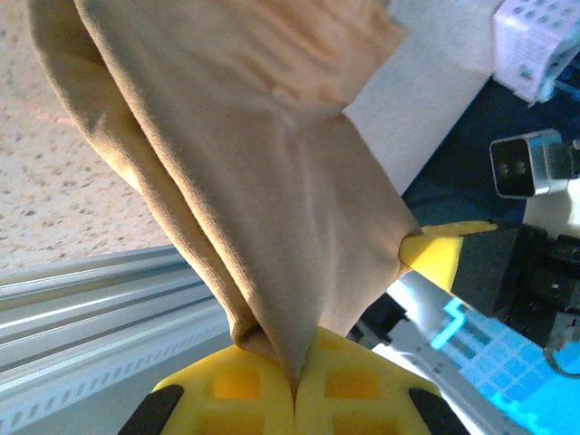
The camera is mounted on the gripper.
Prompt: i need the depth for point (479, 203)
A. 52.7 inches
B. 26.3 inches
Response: B

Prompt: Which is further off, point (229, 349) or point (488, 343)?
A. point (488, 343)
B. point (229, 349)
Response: A

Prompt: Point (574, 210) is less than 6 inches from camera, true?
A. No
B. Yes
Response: A

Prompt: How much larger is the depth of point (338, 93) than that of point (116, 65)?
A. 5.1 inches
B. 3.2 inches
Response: A

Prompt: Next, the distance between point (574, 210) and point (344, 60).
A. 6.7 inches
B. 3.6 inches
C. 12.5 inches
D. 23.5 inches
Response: A

